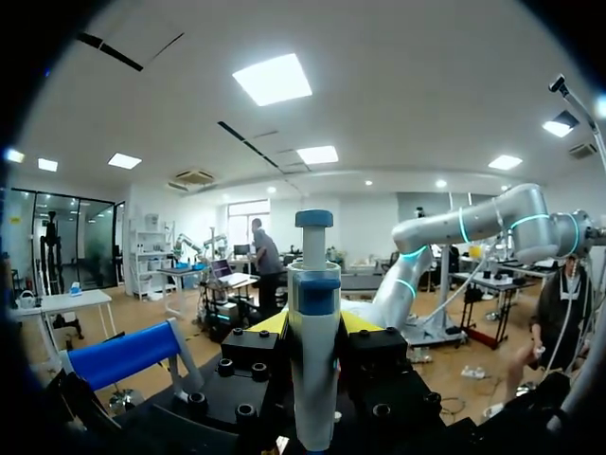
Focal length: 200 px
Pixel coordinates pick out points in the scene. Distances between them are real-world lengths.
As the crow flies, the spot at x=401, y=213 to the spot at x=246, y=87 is 483 cm.
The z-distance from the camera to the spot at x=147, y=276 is 322 cm.
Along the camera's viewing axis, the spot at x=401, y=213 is 509 cm out.
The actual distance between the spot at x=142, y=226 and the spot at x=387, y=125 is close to 511 cm.
